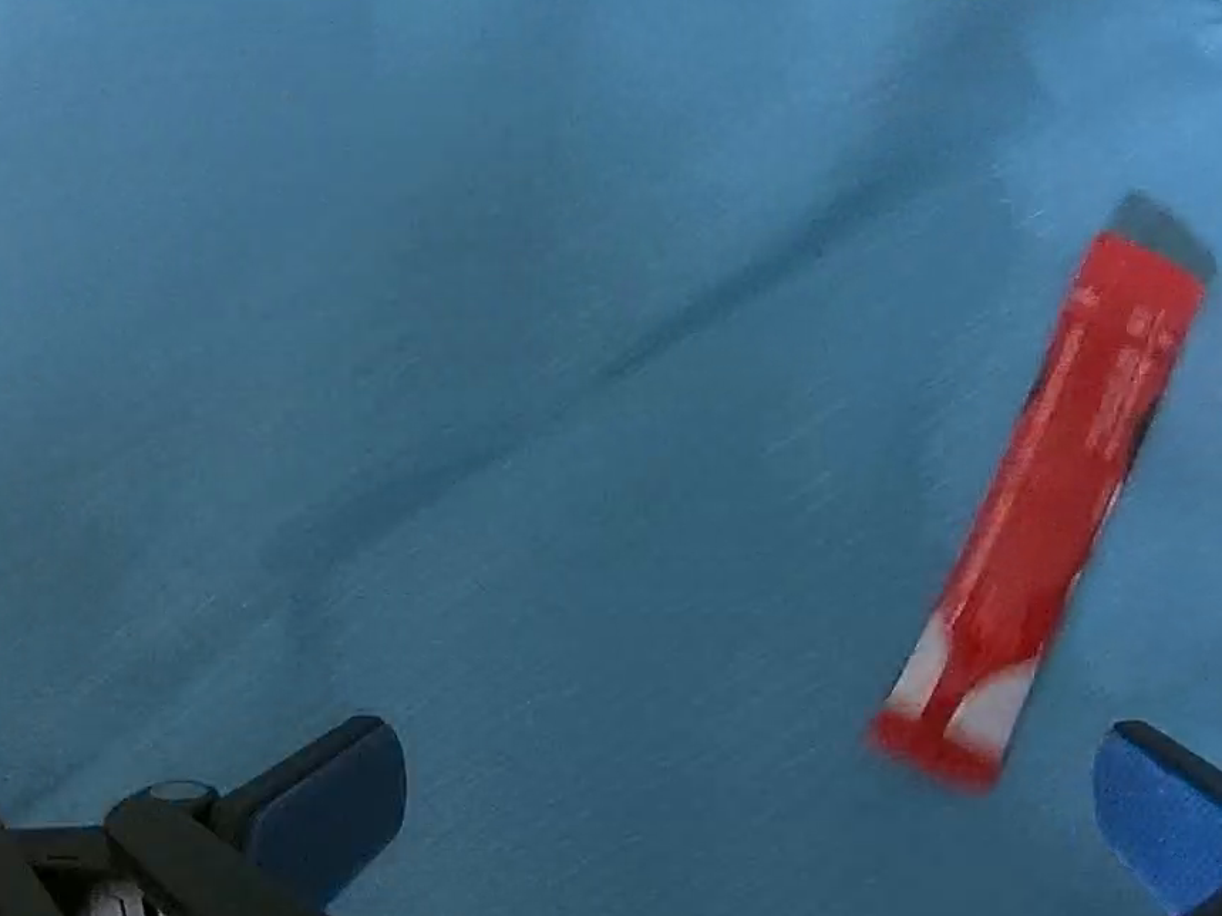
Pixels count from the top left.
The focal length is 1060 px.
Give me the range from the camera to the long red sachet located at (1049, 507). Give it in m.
0.186 m
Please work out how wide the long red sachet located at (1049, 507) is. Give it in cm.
2.2 cm
